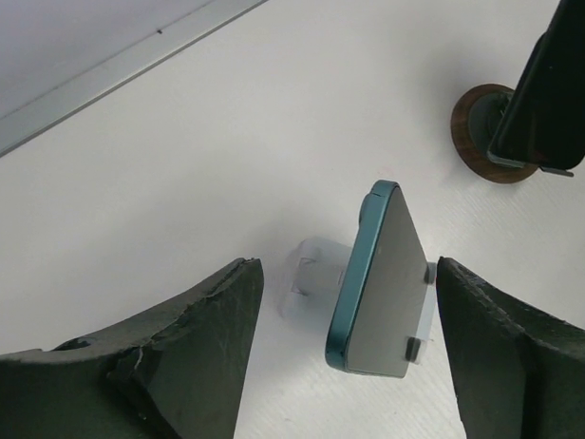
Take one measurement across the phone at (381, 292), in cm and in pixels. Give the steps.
Actual size: about 6.8 cm
Edges: (361, 373), (405, 203)
Size in the image = sqrt((405 - 361)^2 + (373 - 203)^2) = 176 px
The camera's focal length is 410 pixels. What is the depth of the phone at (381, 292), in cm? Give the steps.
Distance from the camera = focal length * actual size / size in the image = 410 * 6.8 / 176 = 15.8 cm
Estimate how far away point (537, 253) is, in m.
0.35
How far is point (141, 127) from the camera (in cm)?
30.3
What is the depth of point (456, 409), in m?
0.31
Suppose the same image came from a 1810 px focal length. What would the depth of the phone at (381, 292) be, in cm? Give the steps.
Distance from the camera = focal length * actual size / size in the image = 1810 * 6.8 / 176 = 69.9 cm
